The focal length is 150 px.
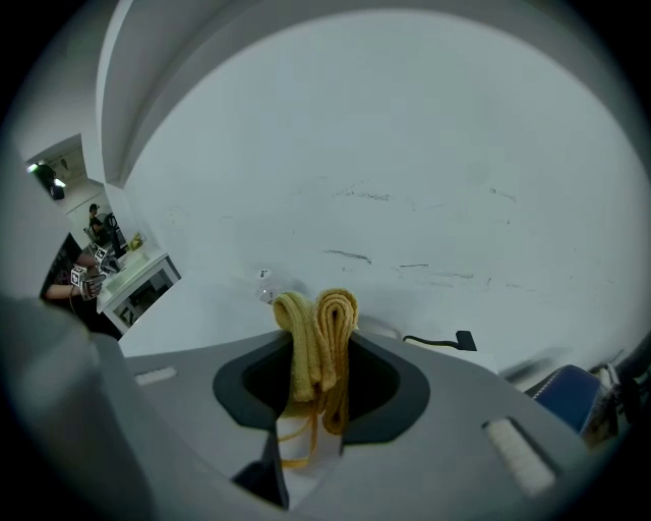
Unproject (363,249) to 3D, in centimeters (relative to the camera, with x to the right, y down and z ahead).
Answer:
(5.9, -1.1, 23.1)

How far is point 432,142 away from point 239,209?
0.333 metres

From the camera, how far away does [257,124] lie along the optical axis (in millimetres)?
179

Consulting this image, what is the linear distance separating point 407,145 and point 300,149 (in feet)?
0.445

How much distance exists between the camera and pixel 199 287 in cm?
63.4

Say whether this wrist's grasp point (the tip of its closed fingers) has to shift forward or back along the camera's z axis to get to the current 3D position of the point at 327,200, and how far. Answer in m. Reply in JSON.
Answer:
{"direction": "forward", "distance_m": 0.105}

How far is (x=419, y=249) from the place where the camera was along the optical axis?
196mm

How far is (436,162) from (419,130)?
0.132ft

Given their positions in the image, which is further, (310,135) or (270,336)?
(310,135)

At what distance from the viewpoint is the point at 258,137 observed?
19.1cm

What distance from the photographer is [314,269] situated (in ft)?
0.954

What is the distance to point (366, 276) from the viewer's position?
0.255 meters

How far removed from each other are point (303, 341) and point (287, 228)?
212 mm

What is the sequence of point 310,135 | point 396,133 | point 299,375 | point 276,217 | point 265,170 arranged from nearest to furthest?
point 299,375 → point 396,133 → point 310,135 → point 265,170 → point 276,217

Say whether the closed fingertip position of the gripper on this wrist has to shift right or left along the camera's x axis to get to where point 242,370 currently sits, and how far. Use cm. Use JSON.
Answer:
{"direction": "left", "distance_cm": 2.7}

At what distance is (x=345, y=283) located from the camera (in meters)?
0.281

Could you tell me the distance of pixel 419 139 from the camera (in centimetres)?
13.0

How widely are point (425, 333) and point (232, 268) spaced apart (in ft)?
1.719

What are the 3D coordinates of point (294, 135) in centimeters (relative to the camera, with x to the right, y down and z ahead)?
(-4.2, -16.5, 17.5)

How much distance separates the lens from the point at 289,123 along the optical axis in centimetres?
16.7

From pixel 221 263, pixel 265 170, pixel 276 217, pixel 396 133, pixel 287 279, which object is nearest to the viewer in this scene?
pixel 396 133

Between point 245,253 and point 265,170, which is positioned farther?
point 245,253

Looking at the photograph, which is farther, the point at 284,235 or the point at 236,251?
the point at 236,251

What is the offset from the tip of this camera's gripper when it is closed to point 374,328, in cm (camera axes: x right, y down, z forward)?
(11.9, 10.8, 21.4)

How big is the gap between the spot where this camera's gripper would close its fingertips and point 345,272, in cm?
16.8

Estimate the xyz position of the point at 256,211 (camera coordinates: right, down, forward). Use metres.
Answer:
(-0.128, -0.086, 0.268)

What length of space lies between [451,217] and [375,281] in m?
0.150
